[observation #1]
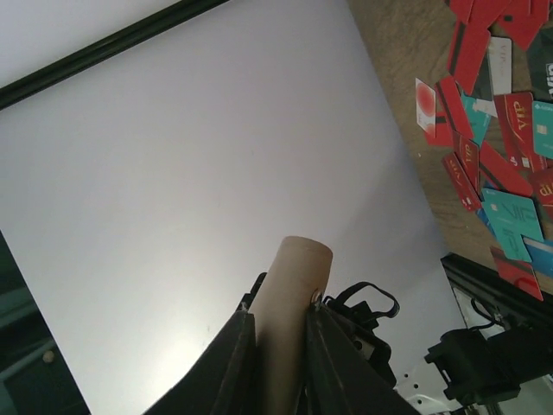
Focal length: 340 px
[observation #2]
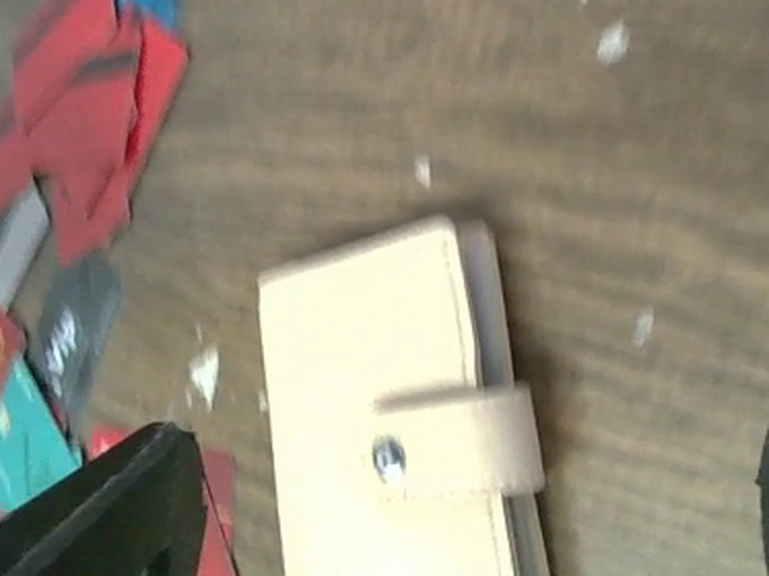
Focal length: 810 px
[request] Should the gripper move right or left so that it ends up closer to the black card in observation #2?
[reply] left
